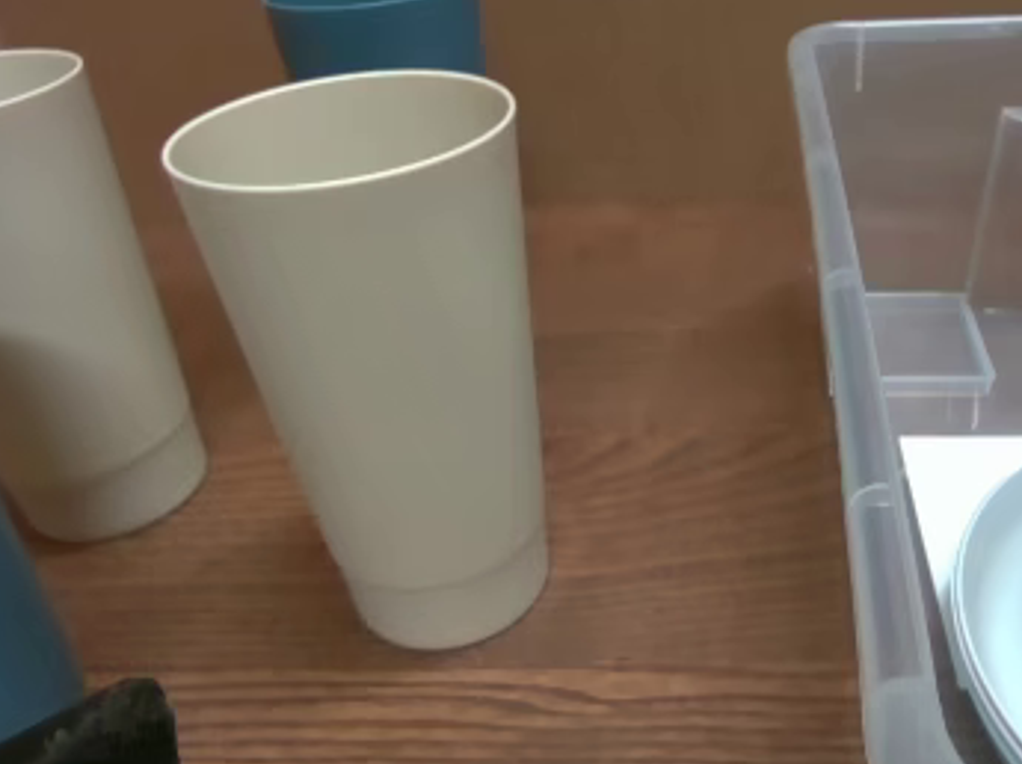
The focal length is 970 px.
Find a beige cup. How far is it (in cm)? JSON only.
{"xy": [365, 273], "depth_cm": 22.8}
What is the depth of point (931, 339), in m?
0.447
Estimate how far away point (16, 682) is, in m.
0.252
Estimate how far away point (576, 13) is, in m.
0.550
